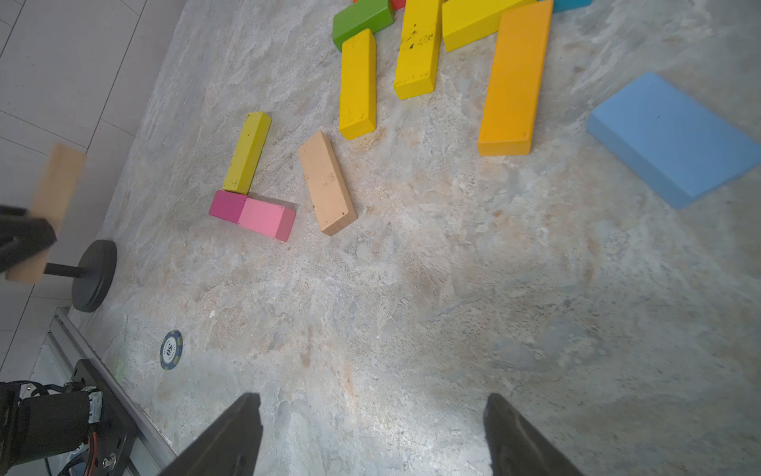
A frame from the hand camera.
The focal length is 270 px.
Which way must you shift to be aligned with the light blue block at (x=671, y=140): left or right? right
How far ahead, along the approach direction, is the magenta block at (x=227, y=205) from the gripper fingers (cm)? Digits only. 21.8
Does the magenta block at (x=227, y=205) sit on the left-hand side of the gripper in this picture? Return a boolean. True
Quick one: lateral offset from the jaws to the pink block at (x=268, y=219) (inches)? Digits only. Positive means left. +3.8
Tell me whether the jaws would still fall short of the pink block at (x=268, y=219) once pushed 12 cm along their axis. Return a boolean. True
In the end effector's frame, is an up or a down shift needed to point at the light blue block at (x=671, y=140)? up
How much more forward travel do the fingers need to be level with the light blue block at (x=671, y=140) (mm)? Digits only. 72
